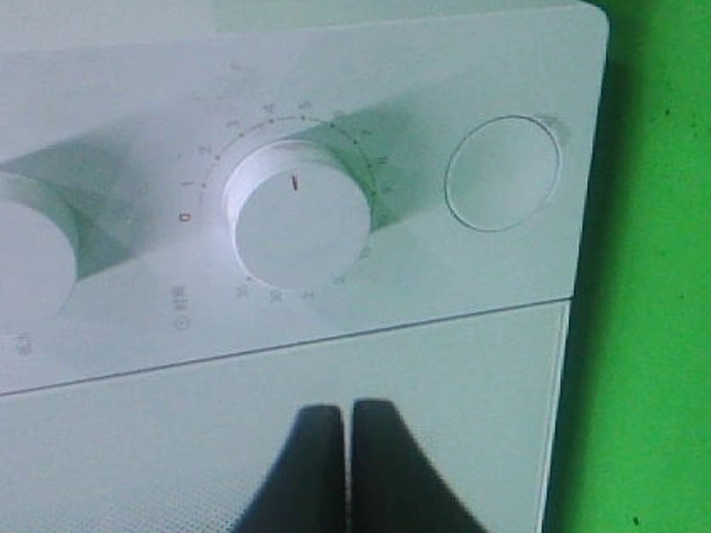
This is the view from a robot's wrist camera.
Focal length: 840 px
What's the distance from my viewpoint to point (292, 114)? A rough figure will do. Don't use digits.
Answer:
Two hundred twelve millimetres.
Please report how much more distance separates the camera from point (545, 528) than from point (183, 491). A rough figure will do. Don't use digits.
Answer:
Fifty-one millimetres.
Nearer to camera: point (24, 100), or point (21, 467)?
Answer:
Point (24, 100).
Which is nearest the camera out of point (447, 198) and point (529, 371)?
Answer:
Point (447, 198).
